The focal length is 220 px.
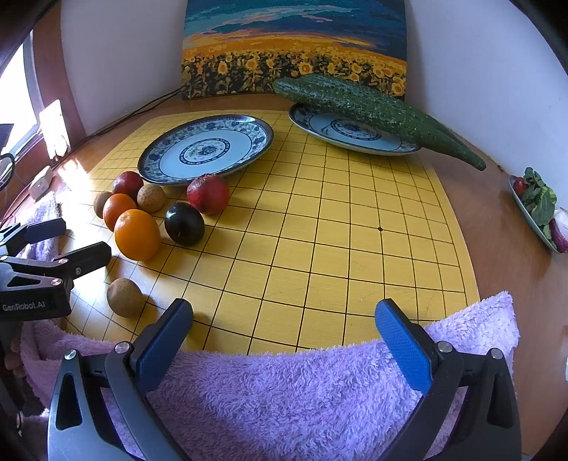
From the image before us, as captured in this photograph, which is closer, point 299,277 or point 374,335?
point 374,335

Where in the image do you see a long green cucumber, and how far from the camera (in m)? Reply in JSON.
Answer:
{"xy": [373, 110], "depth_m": 0.201}

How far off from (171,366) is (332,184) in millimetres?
174

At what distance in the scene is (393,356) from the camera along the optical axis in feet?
0.258

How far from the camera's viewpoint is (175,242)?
0.131 m

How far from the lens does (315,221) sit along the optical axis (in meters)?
0.154

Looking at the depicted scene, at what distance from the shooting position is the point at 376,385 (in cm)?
7.7

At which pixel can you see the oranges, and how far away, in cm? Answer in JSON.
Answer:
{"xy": [137, 234], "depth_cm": 11.0}

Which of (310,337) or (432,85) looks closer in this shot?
(310,337)

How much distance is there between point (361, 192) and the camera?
0.175 m

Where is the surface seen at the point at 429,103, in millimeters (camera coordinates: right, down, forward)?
(338, -315, 356)

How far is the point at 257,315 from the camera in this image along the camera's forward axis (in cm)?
11.2

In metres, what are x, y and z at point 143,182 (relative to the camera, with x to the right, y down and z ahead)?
(-0.137, -0.054, 0.176)

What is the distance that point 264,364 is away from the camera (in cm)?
8.7

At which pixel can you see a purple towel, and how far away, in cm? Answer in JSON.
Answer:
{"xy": [284, 390], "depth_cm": 7.7}

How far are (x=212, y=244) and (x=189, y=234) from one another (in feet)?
0.060

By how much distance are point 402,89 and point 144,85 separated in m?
0.609

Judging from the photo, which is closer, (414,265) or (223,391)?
(223,391)

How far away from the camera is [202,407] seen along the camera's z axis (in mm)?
68

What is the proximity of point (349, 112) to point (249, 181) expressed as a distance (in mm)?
151
